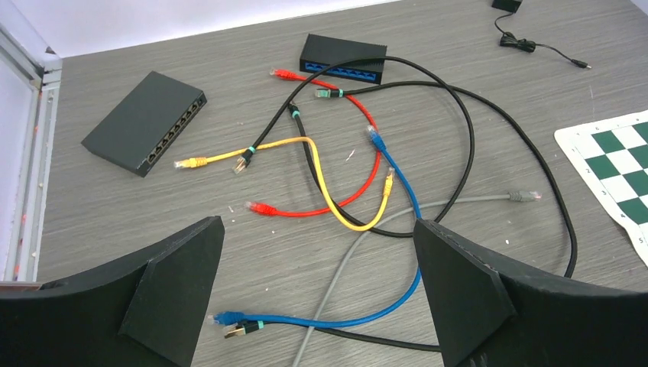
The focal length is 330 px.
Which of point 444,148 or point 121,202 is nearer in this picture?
point 121,202

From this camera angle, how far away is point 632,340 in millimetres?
49

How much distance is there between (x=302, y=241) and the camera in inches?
16.85

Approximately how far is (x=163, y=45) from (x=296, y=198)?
1.308 ft

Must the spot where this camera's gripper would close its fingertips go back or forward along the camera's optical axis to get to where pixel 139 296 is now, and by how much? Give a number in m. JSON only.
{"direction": "back", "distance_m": 0.067}

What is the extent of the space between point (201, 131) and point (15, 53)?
35.6 cm

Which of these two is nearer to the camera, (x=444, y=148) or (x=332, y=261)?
(x=332, y=261)

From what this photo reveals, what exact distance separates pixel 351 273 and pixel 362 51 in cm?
36.7

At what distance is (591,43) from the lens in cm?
61.3

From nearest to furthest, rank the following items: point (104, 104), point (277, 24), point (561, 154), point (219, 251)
point (219, 251)
point (561, 154)
point (104, 104)
point (277, 24)

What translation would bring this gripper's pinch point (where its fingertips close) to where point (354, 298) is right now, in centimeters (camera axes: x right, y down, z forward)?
(4.0, 11.8, 24.5)

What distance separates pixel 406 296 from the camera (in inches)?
14.72

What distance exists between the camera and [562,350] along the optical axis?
6.0cm

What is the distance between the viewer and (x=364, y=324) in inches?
15.04

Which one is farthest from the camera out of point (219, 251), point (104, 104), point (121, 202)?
point (104, 104)

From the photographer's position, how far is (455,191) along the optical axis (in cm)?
45.2

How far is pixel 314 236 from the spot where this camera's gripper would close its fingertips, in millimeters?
286

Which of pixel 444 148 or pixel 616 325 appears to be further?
pixel 444 148

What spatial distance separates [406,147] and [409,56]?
198 mm

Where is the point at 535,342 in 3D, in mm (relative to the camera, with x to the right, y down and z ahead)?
(43, 32, 66)

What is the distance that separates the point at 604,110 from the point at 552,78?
3.75 inches

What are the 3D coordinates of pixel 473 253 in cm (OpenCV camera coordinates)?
(4.5, 2.1, 9.9)

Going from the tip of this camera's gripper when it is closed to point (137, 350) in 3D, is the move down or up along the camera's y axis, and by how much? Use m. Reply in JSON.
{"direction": "down", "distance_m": 0.023}

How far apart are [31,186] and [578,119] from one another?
2.746ft

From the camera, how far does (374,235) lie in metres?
0.433

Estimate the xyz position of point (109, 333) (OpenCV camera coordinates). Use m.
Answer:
(-0.047, 0.033, 0.071)

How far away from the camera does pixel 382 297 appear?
396 mm
